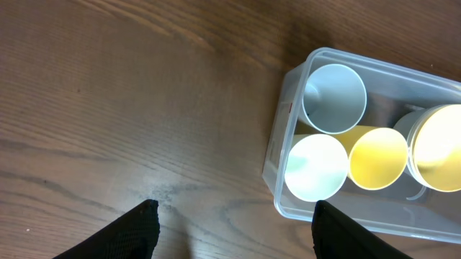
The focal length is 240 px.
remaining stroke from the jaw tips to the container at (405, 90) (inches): 9.2
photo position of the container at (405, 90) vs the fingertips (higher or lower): higher
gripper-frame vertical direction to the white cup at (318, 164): down
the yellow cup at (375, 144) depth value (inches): 11.1
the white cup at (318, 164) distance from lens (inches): 10.5
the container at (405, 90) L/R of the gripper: right
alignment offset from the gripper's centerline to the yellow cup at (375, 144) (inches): right by 6.8, then down by 2.7
